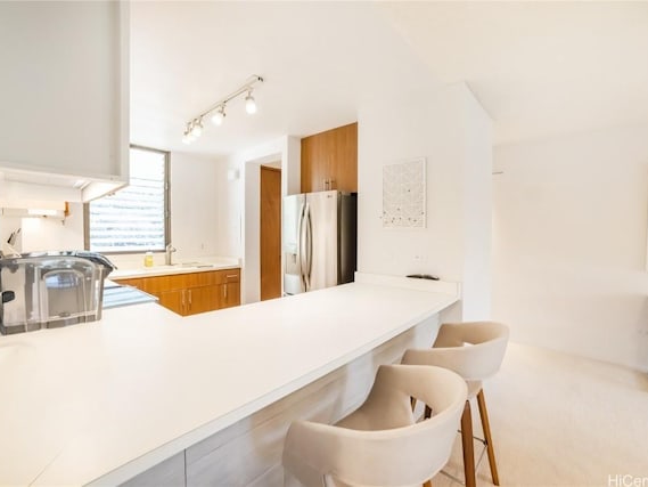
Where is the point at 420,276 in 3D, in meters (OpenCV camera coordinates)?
(0.75, 0.25, 2.25)

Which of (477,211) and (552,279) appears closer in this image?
(477,211)

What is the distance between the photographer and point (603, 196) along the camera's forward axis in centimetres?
295

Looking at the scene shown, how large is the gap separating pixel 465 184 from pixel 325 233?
1.27 meters

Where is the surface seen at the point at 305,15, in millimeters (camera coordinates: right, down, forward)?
(-88, -1157, 1509)

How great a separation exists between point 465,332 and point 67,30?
1.97 metres

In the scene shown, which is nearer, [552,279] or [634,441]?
[634,441]

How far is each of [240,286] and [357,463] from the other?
3.69 m

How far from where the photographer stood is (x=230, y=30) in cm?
164

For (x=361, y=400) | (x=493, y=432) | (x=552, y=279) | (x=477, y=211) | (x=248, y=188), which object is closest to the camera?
(x=361, y=400)

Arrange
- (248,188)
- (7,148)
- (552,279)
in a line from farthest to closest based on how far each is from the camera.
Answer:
(248,188) → (552,279) → (7,148)

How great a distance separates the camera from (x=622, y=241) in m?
2.86

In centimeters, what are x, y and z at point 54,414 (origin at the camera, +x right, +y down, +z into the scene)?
(-61, 39, 70)

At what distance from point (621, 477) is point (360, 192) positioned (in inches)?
97.4

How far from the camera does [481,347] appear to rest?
4.15 ft

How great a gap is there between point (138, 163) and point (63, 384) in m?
3.80

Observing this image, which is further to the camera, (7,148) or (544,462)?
(544,462)

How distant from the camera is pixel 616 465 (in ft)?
5.41

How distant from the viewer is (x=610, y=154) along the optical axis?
2.90m

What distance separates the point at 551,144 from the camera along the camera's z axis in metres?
3.22

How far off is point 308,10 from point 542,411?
307 centimetres

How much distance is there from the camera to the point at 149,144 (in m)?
3.84

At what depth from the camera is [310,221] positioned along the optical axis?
9.51 ft
